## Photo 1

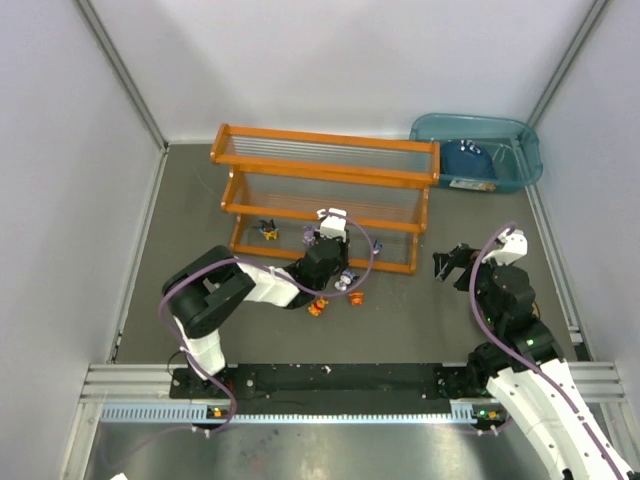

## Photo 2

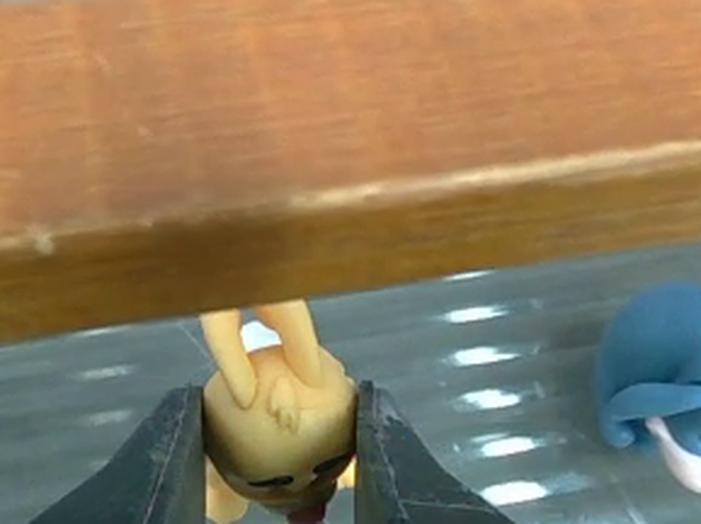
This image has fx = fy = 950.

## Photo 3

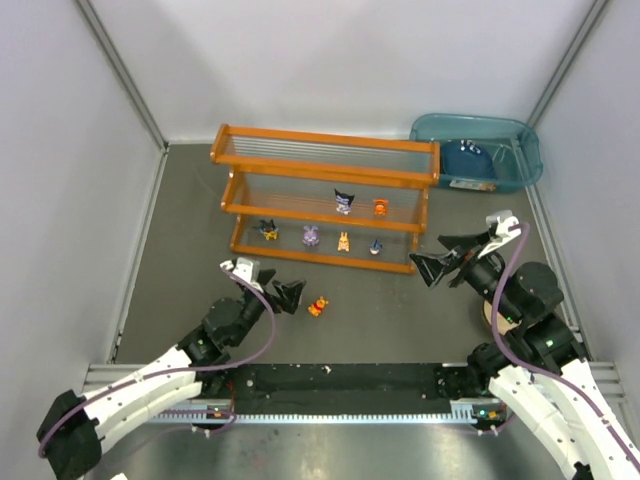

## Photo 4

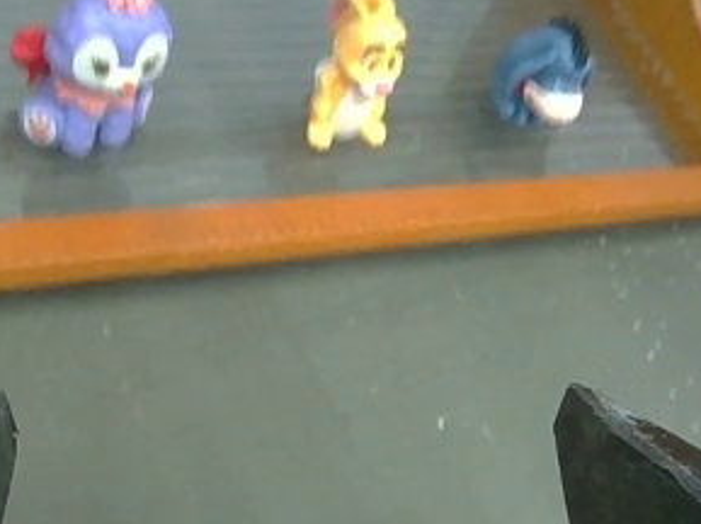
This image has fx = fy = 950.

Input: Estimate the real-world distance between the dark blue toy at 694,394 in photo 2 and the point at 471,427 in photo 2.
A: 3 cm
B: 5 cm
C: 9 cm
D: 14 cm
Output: B: 5 cm
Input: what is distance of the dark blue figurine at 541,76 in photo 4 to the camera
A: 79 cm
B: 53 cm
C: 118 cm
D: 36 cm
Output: D: 36 cm
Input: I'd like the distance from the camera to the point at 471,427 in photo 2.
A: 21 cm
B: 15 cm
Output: A: 21 cm
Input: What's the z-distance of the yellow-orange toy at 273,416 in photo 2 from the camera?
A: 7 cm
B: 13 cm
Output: B: 13 cm
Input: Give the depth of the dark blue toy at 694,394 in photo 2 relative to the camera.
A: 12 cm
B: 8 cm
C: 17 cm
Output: C: 17 cm
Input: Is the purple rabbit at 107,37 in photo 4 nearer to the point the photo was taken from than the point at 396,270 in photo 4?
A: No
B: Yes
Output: B: Yes
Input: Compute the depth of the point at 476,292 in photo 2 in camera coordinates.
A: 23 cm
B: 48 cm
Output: A: 23 cm
